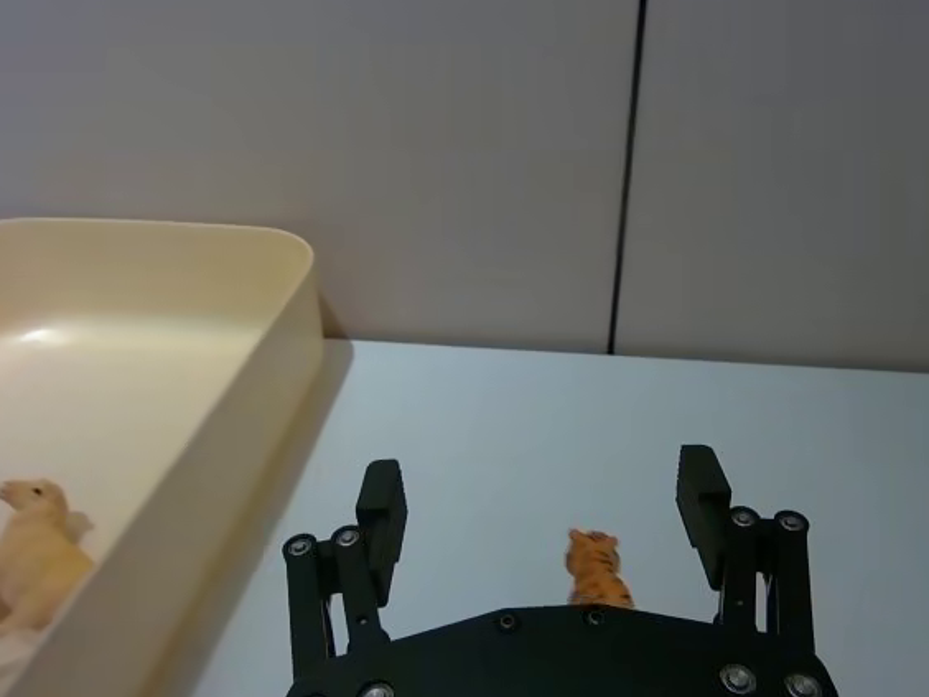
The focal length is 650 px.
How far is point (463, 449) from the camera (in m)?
0.372
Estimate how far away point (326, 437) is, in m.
0.372
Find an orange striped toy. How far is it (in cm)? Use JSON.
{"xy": [592, 566], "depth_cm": 24.6}
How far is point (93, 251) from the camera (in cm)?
42.4
